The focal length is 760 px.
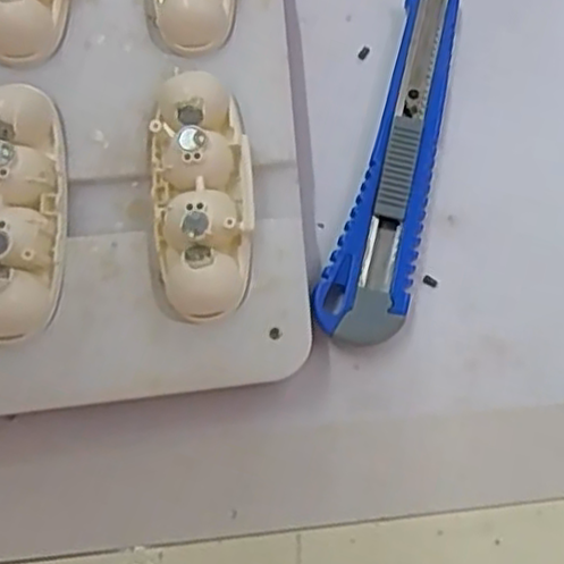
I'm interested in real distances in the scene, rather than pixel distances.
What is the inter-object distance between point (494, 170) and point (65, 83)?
0.125 meters

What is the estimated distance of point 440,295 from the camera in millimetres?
217

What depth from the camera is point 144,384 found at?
0.204 meters

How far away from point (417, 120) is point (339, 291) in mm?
54

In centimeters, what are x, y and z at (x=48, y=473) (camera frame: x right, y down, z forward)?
(-5.6, 4.5, 21.3)

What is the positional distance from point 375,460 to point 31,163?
4.58 inches

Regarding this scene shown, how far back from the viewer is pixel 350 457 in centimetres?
21.0

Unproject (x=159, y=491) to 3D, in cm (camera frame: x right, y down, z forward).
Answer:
(-2.9, 5.1, 21.2)

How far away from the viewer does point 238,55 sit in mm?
210

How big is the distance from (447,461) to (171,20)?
140 mm

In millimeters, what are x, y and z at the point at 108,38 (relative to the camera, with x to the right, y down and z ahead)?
(-49, -69, 214)

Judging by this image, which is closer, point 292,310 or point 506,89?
point 292,310

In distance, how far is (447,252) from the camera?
0.219 meters

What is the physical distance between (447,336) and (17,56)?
0.140 m

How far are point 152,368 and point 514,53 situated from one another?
14.2 centimetres

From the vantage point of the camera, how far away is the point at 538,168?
0.727 ft

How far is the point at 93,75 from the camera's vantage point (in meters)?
0.211

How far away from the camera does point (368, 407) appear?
0.213 meters

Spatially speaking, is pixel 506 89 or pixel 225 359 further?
pixel 506 89

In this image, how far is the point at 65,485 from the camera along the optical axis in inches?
8.37
